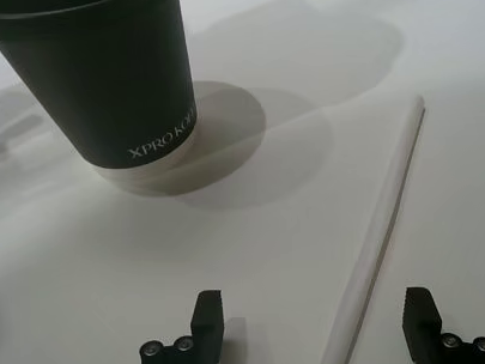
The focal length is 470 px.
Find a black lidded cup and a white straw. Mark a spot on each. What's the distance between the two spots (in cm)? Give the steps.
Black lidded cup: pixel (90, 46), depth: about 17.5 cm
White straw: pixel (380, 228), depth: about 20.9 cm
Offset in the image plane: about 13.4 cm
Depth offset = 20.9 - 17.5 = 3.4 cm
Straight-line distance = sqrt(offset in the image plane^2 + depth offset^2) = sqrt(13.4^2 + 3.4^2) = 13.8 cm
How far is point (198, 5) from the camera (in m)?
0.37
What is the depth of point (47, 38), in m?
0.17
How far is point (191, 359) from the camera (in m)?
0.15
